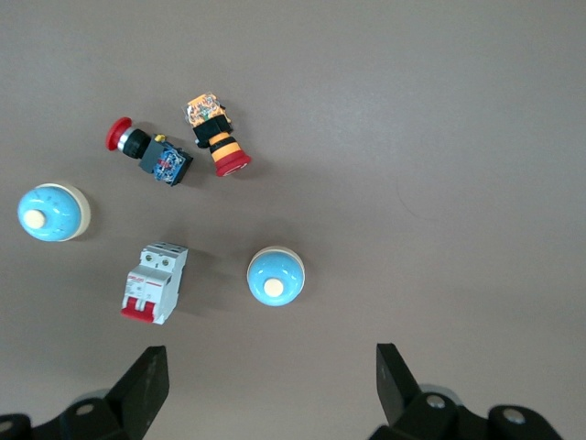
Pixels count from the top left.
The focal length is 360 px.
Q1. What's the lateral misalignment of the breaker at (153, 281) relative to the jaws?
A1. 12.3 cm to the left

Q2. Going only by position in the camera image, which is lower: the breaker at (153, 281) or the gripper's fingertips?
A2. the gripper's fingertips

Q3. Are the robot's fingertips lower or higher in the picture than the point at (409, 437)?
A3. higher

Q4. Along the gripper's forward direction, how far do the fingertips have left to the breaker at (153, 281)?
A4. 17.5 cm

